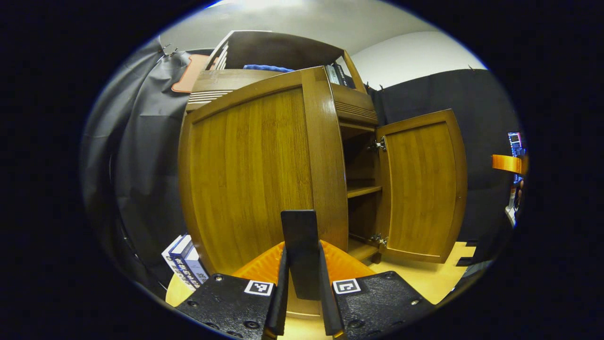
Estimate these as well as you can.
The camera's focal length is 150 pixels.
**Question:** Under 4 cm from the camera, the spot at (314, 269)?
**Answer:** No.

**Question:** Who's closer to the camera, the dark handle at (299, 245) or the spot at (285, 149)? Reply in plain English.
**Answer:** Between the dark handle at (299, 245) and the spot at (285, 149), the one closer to the camera is the dark handle at (299, 245).

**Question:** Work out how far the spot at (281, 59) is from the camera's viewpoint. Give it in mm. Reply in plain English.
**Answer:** From the viewpoint of this photo, the spot at (281, 59) is 541 mm away.

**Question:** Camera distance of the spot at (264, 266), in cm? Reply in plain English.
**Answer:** The spot at (264, 266) lies at roughly 8.4 cm from the camera.

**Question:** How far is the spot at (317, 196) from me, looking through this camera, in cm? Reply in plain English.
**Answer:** Along the camera's viewing axis, the spot at (317, 196) is 14.5 cm out.

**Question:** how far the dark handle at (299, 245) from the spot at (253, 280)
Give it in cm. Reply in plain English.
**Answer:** The segment joining the dark handle at (299, 245) and the spot at (253, 280) has a length of 5.3 cm.

